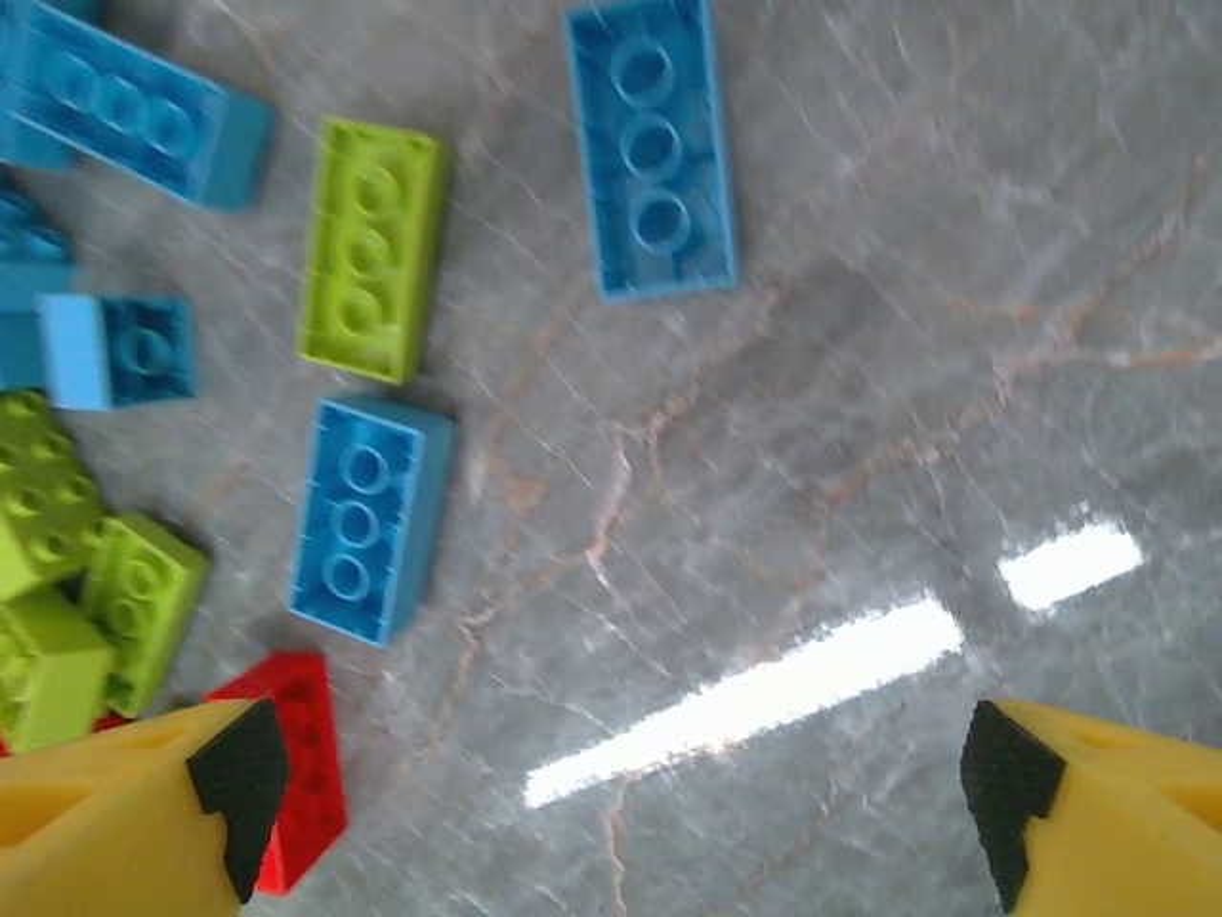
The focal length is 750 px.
Prompt: From the camera's view, which side of the long blue brick at 134,125 should you push, right or left, to slide it toward the lime brick at 373,251?
(A) right
(B) left
Response: (B)

Prompt: If the picture were mirrored top-to-bottom, would the red brick at 310,767 then sit nearer the bottom edge than the lime brick at 373,251?
(A) yes
(B) no
Response: (B)

Prompt: If a vertical crop line were drawn between the lime brick at 373,251 and the long blue brick at 134,125, which side, right or left, should you keep to retain the long blue brick at 134,125?
(A) left
(B) right
Response: (A)

